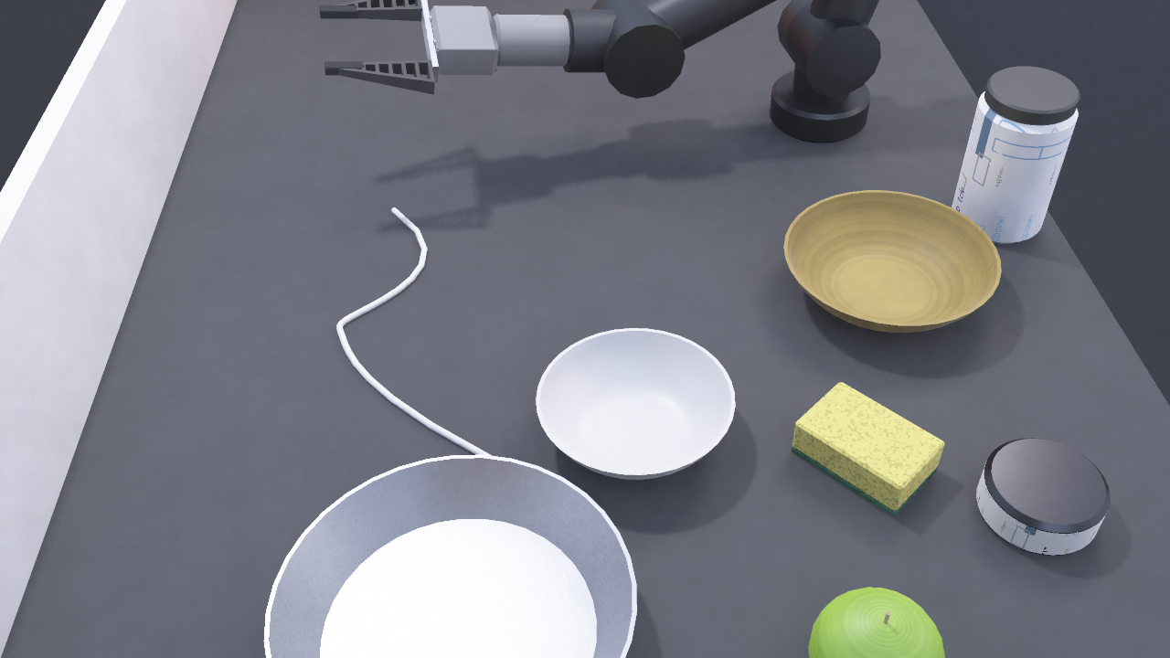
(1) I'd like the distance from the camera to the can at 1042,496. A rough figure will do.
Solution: About 30 inches.
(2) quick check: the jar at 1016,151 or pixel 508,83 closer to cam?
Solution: The jar at 1016,151.
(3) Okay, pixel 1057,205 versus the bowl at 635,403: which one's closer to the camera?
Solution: The bowl at 635,403.
